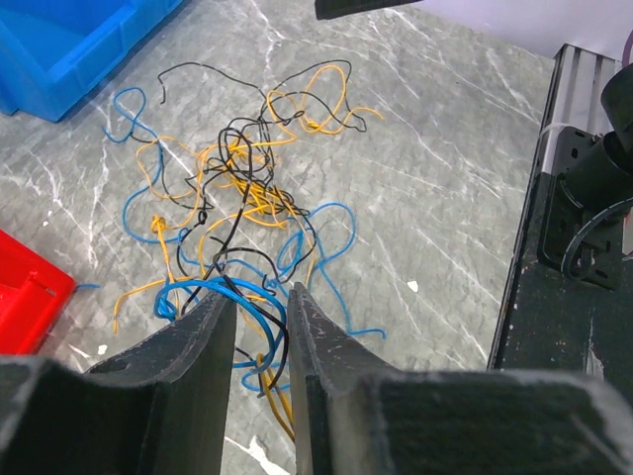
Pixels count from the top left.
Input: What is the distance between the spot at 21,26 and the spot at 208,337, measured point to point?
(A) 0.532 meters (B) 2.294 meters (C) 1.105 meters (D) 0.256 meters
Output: A
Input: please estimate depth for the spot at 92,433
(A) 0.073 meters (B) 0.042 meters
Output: B
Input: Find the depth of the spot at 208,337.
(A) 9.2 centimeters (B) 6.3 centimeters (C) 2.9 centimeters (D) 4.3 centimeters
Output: A
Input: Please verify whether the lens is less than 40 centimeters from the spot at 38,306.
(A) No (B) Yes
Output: B
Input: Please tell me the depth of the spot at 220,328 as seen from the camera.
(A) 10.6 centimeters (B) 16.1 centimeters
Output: A
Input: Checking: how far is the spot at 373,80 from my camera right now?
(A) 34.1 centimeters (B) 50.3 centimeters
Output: B
